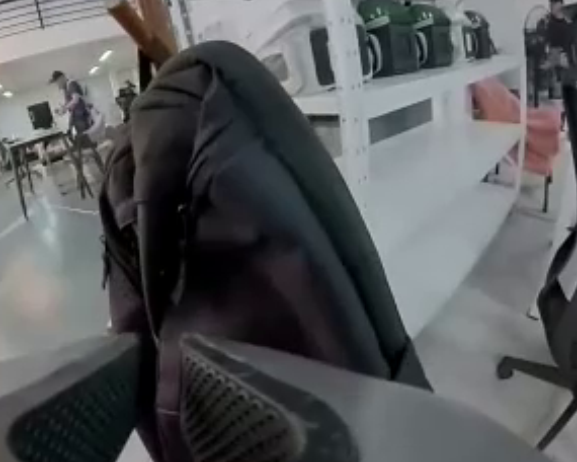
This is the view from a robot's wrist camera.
[request] Is the spot at (345, 282) set back farther from the camera than the spot at (391, 106)? Answer yes or no.
[reply] No.
[request] How far is the spot at (90, 33) from me, looking through this camera? [centimeters] No need to be exact.
[reply] 445 centimetres.
[request] Which is farther away in this picture, the spot at (260, 51) or the spot at (241, 134)?
[reply] The spot at (260, 51).
[request] Can you estimate how far the spot at (391, 106) is from the spot at (241, 134)? [centimeters] No need to be exact.
[reply] 60 centimetres.
[request] the camera and the spot at (333, 286) less than 7.8 centimetres apart? Answer yes or no.
[reply] No.
[request] Work out how far the spot at (326, 221) is from the camera's viewpoint. [centimeters] No need to be exact.
[reply] 16 centimetres.
[request] Distance, the spot at (90, 33) to the spot at (326, 221)? [centimeters] No need to be exact.
[reply] 696 centimetres.
[request] Say how far the spot at (260, 51) is from the spot at (333, 286). [centimeters] No need to be exact.
[reply] 77 centimetres.
